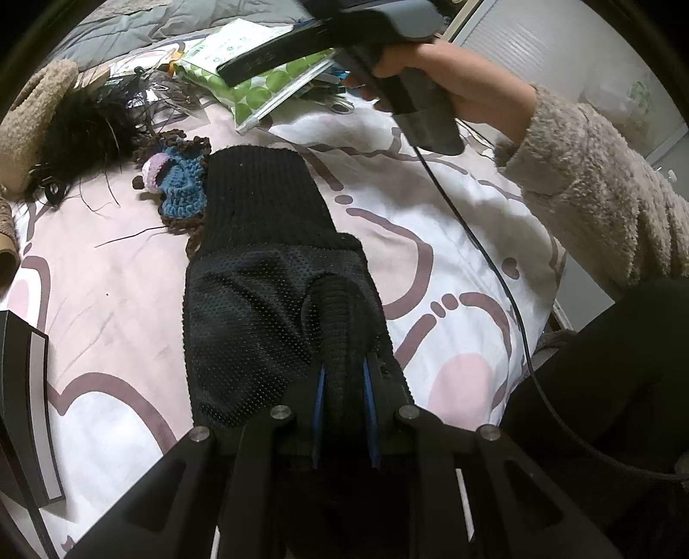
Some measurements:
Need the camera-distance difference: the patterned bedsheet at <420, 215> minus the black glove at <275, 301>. 0.093 metres
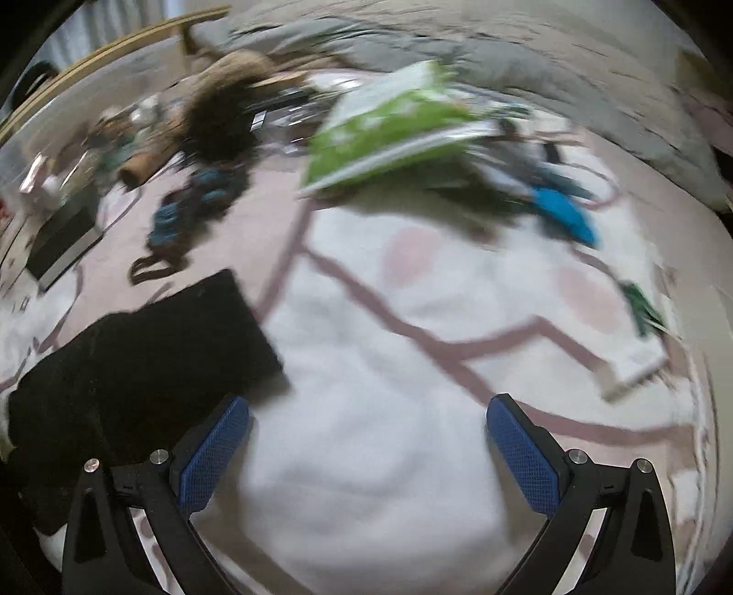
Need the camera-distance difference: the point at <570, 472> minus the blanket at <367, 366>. -0.077 metres
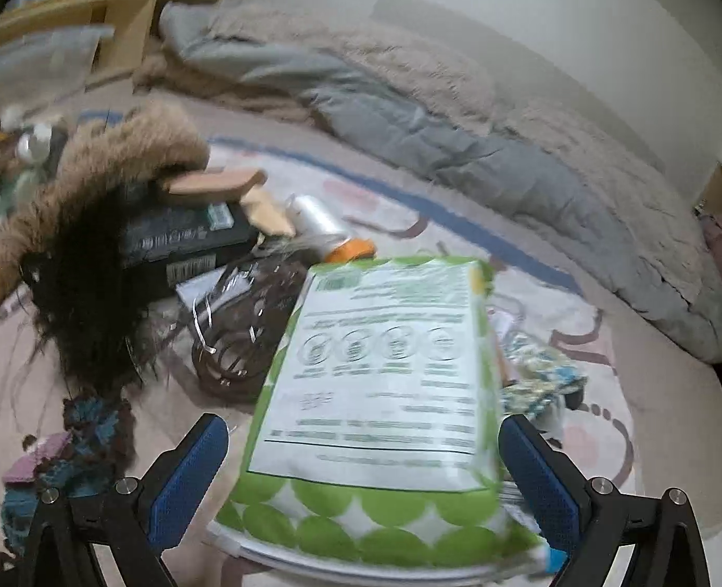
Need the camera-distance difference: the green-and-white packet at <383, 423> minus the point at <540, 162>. -0.411 metres
